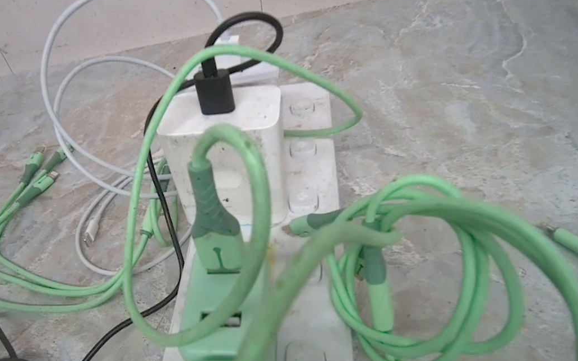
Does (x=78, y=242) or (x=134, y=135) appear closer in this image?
(x=78, y=242)

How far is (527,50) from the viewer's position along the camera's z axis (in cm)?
35.8

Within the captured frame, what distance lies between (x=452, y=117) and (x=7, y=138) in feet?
1.270

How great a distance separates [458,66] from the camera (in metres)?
0.349

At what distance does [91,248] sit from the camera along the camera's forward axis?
0.230m

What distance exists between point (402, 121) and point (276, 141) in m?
0.166

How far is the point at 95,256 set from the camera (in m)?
0.224

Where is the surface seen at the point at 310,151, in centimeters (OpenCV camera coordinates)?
(1.1, -1.4, 23.4)

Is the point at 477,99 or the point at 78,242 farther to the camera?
the point at 477,99

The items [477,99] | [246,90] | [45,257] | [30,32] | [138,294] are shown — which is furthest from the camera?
[30,32]

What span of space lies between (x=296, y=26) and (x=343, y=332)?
36.2cm

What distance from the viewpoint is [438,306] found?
192 millimetres

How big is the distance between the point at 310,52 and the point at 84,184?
24.3cm

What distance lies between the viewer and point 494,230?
111 mm

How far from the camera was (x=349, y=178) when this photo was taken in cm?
26.1

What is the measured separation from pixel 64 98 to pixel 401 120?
329 millimetres

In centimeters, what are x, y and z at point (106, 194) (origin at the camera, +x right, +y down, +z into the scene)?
(-13.7, 1.0, 26.6)

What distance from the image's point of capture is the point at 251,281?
8.7 centimetres

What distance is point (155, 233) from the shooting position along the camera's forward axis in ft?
0.739

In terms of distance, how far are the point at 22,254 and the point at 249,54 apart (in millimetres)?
203

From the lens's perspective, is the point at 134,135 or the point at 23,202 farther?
the point at 134,135

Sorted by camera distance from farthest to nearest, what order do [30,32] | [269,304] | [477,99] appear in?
[30,32]
[477,99]
[269,304]

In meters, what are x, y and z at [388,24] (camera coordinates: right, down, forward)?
(0.094, -0.142, 0.417)
